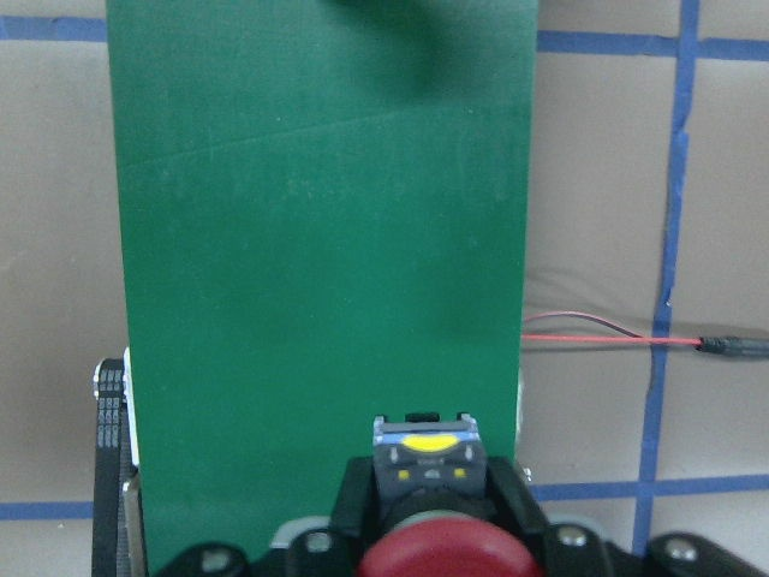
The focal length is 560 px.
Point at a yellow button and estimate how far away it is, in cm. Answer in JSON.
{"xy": [425, 444], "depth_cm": 15.2}
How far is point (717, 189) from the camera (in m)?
0.288
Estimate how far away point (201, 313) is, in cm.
20.8
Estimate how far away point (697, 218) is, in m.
0.289
